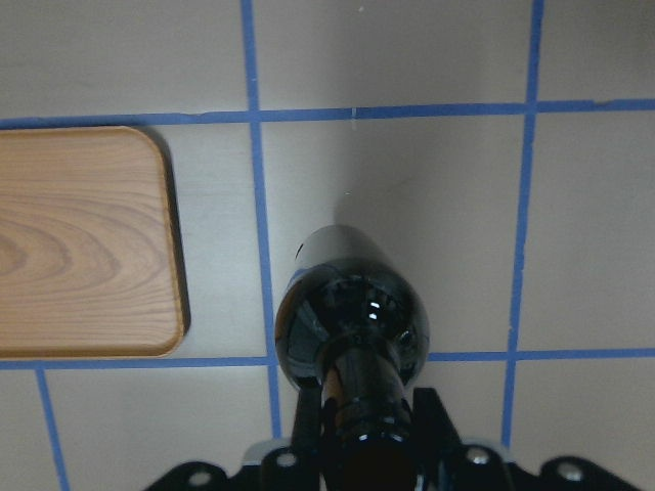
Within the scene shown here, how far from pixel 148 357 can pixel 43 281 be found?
0.408 feet

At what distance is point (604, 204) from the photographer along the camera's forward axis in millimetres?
431

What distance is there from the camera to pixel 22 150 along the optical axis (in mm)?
425

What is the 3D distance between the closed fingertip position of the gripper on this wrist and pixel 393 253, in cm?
29.4

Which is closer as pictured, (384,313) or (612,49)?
(384,313)

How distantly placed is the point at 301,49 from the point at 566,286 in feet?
1.076

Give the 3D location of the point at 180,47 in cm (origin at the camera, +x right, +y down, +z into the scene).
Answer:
(-12.9, -16.8, 40.2)

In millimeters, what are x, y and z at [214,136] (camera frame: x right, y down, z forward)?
(-105, -96, 421)

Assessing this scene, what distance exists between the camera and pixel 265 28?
0.397 m

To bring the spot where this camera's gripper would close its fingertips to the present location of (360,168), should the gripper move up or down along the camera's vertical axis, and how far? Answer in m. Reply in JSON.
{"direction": "up", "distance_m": 0.127}

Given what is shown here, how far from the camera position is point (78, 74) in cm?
40.9

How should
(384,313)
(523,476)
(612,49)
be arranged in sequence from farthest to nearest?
(612,49), (384,313), (523,476)

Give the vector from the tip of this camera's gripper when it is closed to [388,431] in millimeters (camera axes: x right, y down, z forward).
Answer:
(4, -7, -30)

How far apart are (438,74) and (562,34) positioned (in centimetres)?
10.7

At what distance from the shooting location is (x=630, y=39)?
0.395m

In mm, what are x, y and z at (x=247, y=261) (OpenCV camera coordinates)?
(-81, 16, 451)

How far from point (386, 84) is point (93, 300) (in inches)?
13.51

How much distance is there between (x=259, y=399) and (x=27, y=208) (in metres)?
0.289

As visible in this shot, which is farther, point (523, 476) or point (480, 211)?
point (480, 211)

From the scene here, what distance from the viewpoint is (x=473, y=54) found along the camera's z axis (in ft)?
1.312

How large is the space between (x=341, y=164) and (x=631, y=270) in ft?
0.962

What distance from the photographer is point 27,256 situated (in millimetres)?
450

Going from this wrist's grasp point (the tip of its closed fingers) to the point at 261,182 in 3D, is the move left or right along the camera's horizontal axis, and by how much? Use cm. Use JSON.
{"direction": "left", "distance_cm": 7.6}

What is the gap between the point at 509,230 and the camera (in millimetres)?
439

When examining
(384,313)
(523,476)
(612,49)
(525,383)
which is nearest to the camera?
(523,476)

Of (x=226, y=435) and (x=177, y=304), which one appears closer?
(x=177, y=304)

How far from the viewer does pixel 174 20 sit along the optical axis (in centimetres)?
39.7
